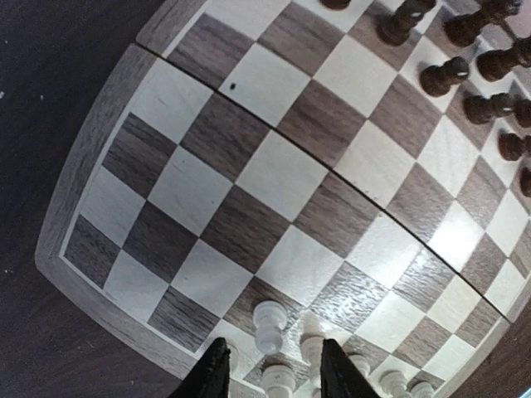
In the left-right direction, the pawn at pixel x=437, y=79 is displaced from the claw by 0.072 m to the right.
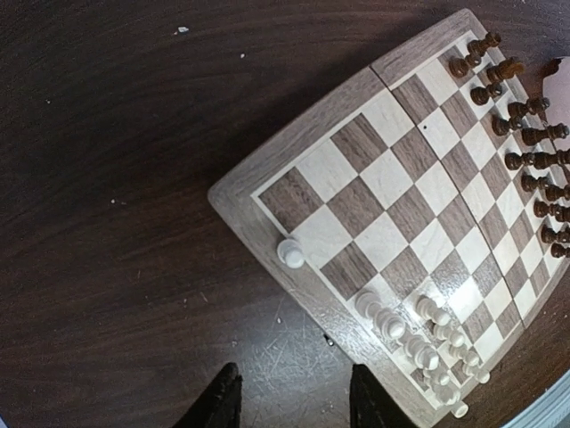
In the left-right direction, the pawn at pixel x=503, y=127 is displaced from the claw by 0.169 m to the right.
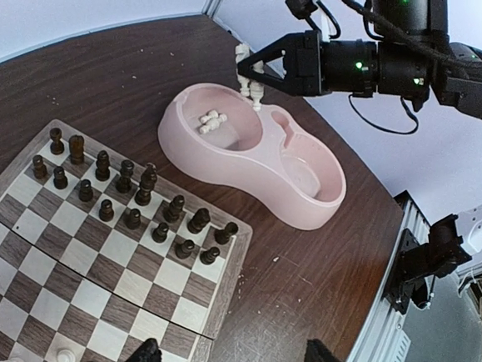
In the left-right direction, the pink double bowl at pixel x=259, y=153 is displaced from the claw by 0.033 m to the right.
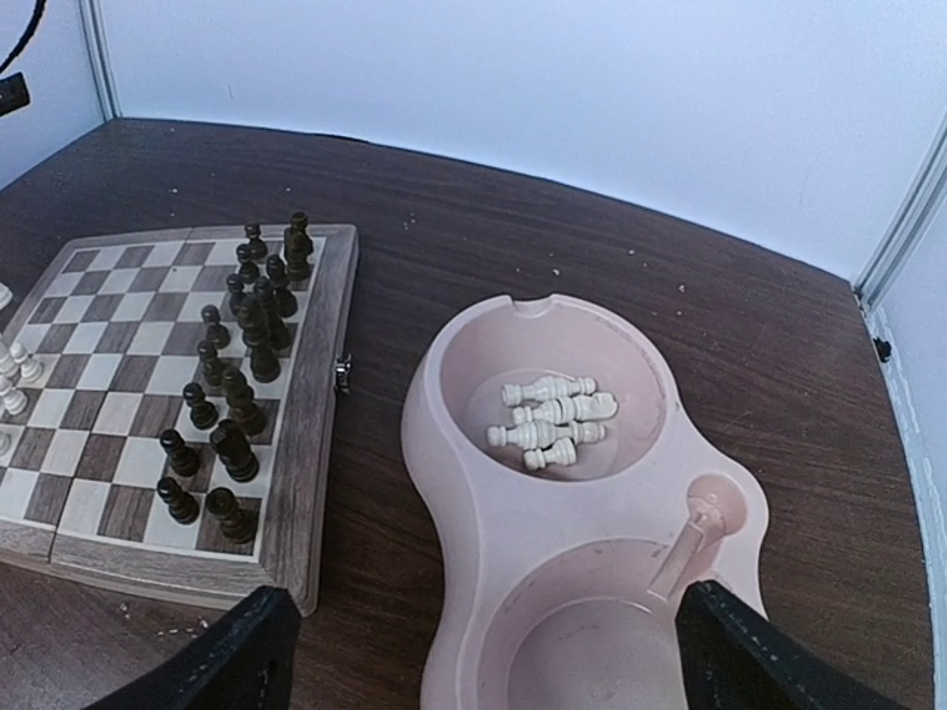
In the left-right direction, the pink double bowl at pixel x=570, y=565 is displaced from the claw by 0.036 m to the right.
